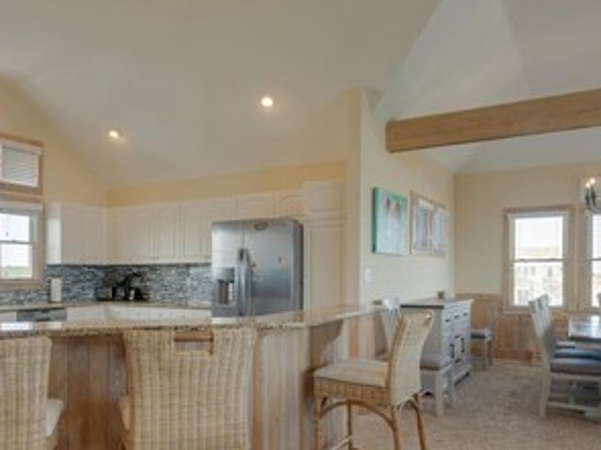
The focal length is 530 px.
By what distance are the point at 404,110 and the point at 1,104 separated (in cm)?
407

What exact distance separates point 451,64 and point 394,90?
0.58m

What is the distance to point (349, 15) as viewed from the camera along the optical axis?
13.7ft

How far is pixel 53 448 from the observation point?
5.58 ft

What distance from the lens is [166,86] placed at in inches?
199

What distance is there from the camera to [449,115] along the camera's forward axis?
513cm

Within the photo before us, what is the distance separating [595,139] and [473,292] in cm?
239

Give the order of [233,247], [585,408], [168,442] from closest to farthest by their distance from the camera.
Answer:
[168,442]
[585,408]
[233,247]

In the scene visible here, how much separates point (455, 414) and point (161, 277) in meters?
3.62

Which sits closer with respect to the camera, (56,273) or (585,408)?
(585,408)

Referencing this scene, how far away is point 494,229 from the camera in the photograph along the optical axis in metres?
7.75

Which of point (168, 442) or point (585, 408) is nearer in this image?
point (168, 442)

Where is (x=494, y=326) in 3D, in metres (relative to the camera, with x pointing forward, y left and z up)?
(7.54, -2.62, -1.45)

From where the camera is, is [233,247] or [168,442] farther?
[233,247]

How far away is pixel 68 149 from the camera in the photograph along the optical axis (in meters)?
6.02

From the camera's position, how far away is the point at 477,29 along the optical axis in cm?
475

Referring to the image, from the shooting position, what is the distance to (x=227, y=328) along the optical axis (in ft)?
5.52

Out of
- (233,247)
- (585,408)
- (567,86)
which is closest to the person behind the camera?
(585,408)

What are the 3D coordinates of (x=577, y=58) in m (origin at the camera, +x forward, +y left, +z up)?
(5.50, -2.54, 1.52)

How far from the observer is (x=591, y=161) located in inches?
287

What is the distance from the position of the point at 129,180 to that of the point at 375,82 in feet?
10.5

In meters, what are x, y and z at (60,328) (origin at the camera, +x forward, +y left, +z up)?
(1.80, 0.88, -0.38)

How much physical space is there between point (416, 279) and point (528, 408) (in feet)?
6.31
